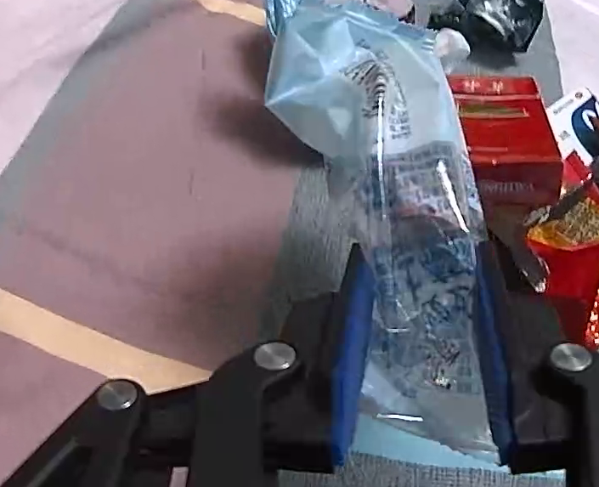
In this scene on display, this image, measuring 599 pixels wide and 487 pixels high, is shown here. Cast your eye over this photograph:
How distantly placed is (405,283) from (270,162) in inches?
5.39

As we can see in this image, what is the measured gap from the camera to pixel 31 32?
0.782ft

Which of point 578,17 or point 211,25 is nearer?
point 211,25

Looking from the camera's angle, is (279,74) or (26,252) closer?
(279,74)

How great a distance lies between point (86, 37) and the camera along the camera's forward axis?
0.244 meters

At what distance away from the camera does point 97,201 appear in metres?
0.205

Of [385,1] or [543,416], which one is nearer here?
[543,416]

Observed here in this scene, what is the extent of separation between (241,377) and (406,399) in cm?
5.1

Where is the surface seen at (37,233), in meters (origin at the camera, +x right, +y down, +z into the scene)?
(-0.105, 0.001, 0.191)

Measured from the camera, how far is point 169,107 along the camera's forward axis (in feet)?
0.775

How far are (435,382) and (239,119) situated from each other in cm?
16.9

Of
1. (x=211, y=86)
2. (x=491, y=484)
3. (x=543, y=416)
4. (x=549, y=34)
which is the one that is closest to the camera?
(x=543, y=416)

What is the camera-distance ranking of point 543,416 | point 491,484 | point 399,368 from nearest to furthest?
point 543,416
point 399,368
point 491,484

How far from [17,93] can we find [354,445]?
209mm

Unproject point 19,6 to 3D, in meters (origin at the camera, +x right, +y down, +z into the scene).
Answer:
(-0.168, -0.120, 0.246)

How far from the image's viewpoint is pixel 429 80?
119 millimetres

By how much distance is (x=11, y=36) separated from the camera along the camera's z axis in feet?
0.768

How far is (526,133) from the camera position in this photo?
207mm

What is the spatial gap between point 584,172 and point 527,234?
0.047 metres

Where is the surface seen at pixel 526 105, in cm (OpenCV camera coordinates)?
(10.7, -6.4, 22.5)

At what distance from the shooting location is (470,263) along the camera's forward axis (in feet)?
0.347

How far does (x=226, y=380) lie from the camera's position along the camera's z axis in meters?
0.077

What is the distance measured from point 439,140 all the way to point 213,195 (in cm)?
12.5
